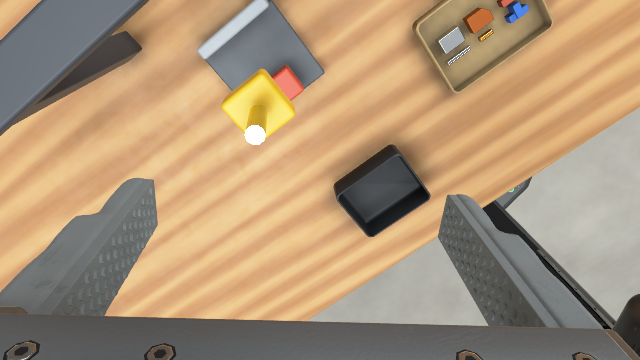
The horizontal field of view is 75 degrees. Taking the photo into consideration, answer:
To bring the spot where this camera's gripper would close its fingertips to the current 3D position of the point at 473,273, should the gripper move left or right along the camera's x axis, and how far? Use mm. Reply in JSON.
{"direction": "right", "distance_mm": 57}

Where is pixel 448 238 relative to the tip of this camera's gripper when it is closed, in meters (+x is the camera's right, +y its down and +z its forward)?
(0.055, 0.011, -0.005)

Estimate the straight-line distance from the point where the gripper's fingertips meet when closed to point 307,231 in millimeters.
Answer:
553

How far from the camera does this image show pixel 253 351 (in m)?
0.068

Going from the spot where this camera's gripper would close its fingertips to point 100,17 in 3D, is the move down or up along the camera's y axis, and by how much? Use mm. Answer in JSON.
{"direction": "up", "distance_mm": 110}

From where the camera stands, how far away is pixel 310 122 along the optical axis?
2.062ft

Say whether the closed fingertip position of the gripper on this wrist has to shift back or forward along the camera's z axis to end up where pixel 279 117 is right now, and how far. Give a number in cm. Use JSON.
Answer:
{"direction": "forward", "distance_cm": 21.6}

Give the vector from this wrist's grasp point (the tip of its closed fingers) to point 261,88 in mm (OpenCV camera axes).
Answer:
(-45, -92, 203)

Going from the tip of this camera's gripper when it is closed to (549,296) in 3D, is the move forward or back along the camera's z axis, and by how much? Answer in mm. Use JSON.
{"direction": "back", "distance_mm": 56}

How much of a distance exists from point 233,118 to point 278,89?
0.048 m

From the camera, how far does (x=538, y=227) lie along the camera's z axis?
1837 millimetres

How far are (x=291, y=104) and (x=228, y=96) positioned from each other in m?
0.058

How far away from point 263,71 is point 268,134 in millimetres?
56

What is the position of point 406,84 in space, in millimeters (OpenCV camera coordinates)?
(127, -141, 617)

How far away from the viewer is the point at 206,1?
0.545 m

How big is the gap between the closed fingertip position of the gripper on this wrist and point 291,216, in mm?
536

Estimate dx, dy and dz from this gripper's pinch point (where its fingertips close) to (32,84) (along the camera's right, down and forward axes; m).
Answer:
(-0.177, -0.072, 0.104)

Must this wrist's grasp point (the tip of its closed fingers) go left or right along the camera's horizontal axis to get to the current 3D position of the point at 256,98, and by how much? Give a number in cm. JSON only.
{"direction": "left", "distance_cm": 4.9}

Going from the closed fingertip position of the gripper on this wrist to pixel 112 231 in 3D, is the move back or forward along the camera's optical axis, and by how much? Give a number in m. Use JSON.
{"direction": "back", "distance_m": 0.043}

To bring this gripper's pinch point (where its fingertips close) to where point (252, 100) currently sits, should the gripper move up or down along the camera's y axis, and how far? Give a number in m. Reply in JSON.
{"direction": "up", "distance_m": 0.082}
